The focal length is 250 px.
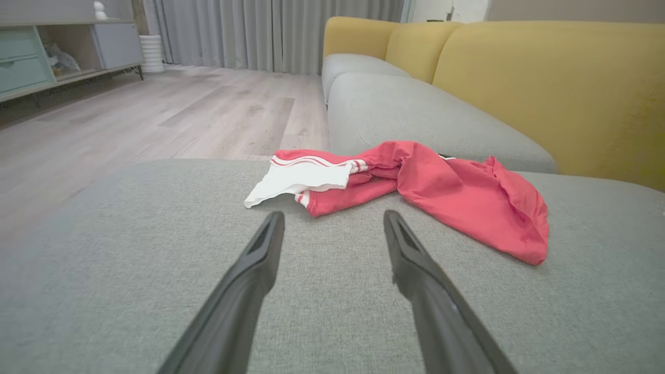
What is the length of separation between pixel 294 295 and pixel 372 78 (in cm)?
125.4

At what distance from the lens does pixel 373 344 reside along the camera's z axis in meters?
0.174

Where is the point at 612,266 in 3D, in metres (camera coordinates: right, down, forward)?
(0.289, 0.071, 0.248)

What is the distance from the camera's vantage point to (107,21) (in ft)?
5.949

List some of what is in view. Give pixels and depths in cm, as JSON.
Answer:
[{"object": "garment", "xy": [447, 192], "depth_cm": 33.9}]

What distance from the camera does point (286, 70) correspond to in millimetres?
3286

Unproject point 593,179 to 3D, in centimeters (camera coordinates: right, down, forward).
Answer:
(50.6, -3.6, 47.4)

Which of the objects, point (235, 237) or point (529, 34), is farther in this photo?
point (529, 34)

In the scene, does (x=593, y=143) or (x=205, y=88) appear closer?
(x=593, y=143)

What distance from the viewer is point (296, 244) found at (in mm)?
243

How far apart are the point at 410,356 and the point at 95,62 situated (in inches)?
106.72

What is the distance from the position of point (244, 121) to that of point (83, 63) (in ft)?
4.722

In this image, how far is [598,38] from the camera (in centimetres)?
61.9

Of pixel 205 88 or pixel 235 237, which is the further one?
pixel 205 88

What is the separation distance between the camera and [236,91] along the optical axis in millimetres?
2236

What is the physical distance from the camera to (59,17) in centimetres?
162.0

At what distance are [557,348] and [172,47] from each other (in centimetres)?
408.7

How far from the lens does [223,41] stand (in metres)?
3.059
